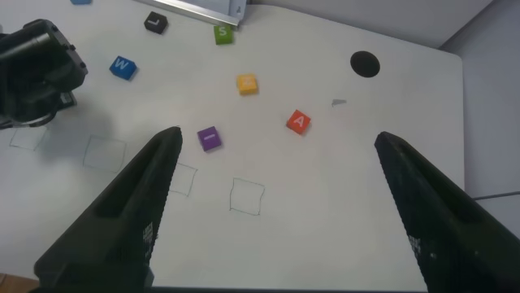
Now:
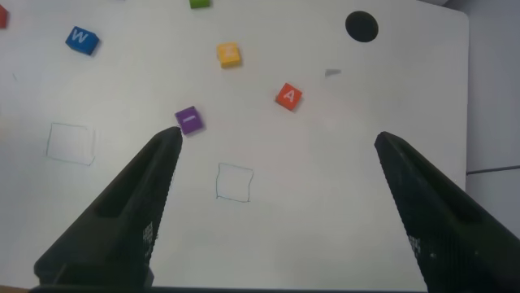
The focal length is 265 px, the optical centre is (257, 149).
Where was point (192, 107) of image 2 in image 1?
[213, 127]
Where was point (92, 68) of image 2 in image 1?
[128, 91]
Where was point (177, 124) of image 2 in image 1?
[197, 140]
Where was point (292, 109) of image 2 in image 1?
[301, 133]
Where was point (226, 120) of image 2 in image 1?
[241, 140]
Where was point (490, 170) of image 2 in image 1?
[488, 197]
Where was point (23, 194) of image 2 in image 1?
[60, 196]
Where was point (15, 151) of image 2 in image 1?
[57, 159]
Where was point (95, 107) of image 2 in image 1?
[128, 123]
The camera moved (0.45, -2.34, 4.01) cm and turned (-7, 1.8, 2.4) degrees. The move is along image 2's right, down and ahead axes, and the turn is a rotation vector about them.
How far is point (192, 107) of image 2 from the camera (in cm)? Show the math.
Same point in image 1: (213, 127)
Lens distortion: small
With the camera's turn undone = (213, 127) rotated by (7, -1.8, -2.4) degrees = (202, 96)
Parallax in y = 96 - 107 = -11 px
Pixels from centre = 96 - 149 = -53 px
Depth = (focal length · move down - pixels from centre · move ahead) / parallax = (265 · (-2.34) - (-53) · 4.01) / (-11) = (-620.1 - (-212.53)) / (-11) = -407.57 / (-11) = 37.1 cm
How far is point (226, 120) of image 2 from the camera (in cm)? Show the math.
Same point in image 1: (241, 140)
Lens distortion: small
With the camera's turn undone = (241, 140) rotated by (7, -1.8, -2.4) degrees = (231, 108)
Parallax in y = 108 - 120 = -12 px
Pixels from centre = 108 - 149 = -41 px
Depth = (focal length · move down - pixels from centre · move ahead) / parallax = (265 · (-2.34) - (-41) · 4.01) / (-12) = (-620.1 - (-164.41)) / (-12) = -455.69 / (-12) = 38.0 cm
